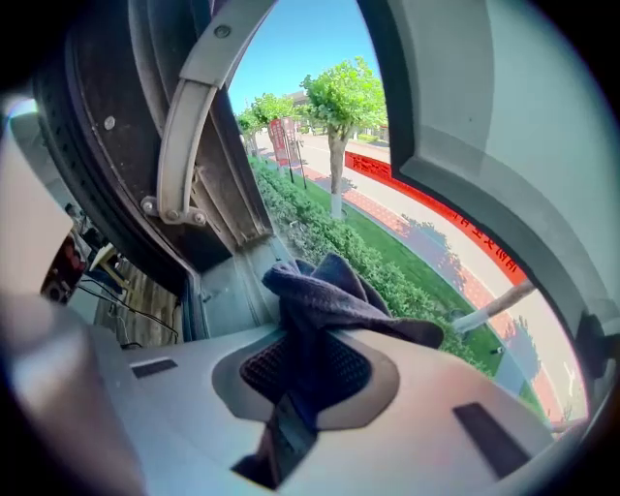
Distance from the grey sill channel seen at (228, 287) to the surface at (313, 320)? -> 9.5 centimetres
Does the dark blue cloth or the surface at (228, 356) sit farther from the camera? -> The dark blue cloth
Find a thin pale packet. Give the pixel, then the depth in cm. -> Not found
